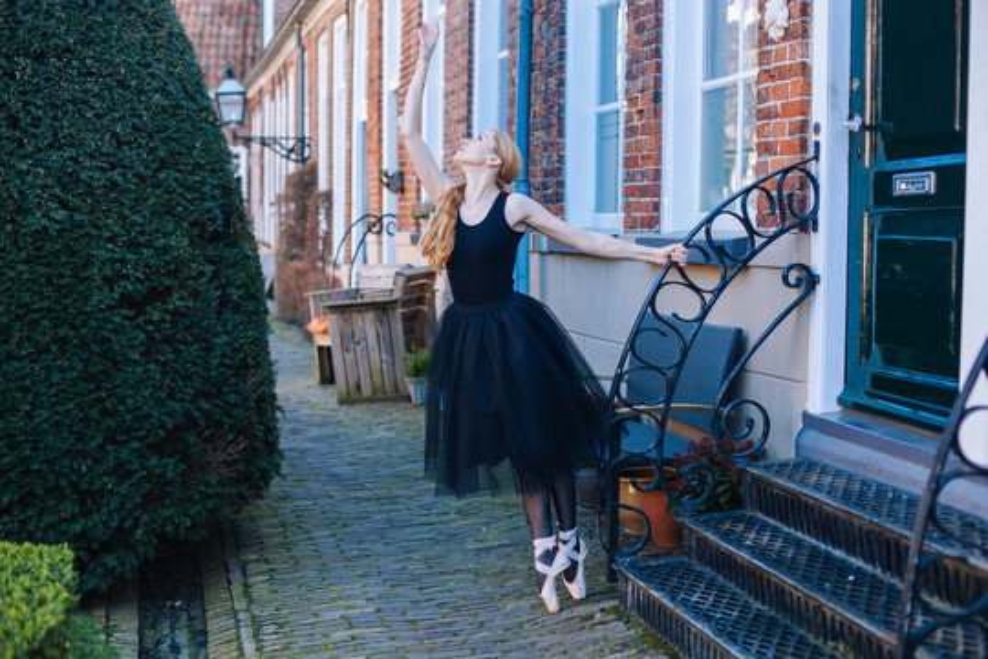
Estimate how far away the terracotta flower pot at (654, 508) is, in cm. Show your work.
Endpoints: (629, 468), (665, 551)
Real span: about 38.5 cm
Span in pixels = sqrt((665 - 629)^2 + (551 - 468)^2) = 90 px
Focal length: about 1140 px
Distance = focal length * real span / span in pixels = 1140 * 38.5 / 90 = 487.7 cm
